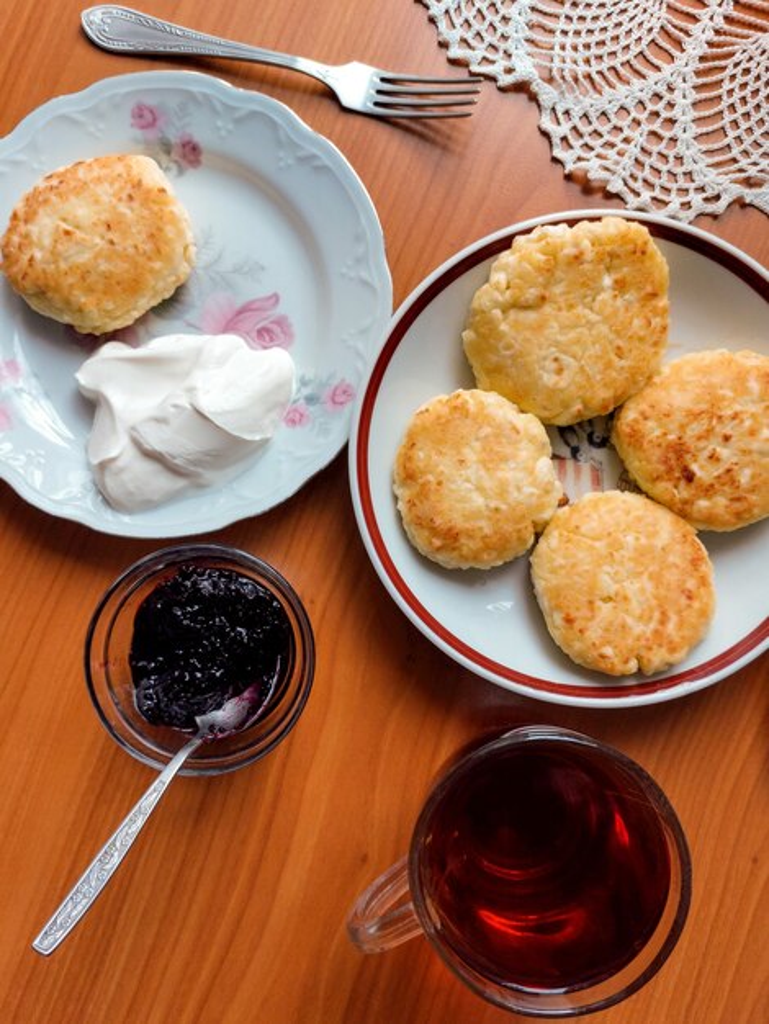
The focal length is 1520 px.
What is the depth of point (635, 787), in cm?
49.4
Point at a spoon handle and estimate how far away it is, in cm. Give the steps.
Location: (108, 857)
Opposite edges: (40, 952), (197, 736)
Size in pixels = √((197 − 40)² + (952 − 736)²) = 267 px
Physical size ≈ 9.2 cm
Distance = focal length × physical size ÷ size in pixels = 1520 × 9.2 ÷ 267 = 52.4 cm
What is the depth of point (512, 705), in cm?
56.4
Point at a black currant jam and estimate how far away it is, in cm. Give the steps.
Location: (206, 645)
Opposite edges: (134, 696), (274, 596)
Size in pixels = √((274 − 134)² + (696 − 596)²) = 172 px
Physical size ≈ 6.0 cm
Distance = focal length × physical size ÷ size in pixels = 1520 × 6.0 ÷ 172 = 53.0 cm
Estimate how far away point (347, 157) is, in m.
0.567
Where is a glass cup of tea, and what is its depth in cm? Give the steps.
Location: (540, 874)
Opposite edges: (357, 900), (688, 854)
Size in pixels = √((688 − 357)² + (900 − 854)²) = 334 px
Physical size ≈ 11.0 cm
Distance = focal length × physical size ÷ size in pixels = 1520 × 11.0 ÷ 334 = 50.1 cm
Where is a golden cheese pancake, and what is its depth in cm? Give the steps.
Location: (571, 319)
Opposite edges: (488, 390), (653, 242)
Size in pixels = √((653 − 488)² + (390 − 242)²) = 222 px
Physical size ≈ 7.8 cm
Distance = focal length × physical size ÷ size in pixels = 1520 × 7.8 ÷ 222 = 53.4 cm
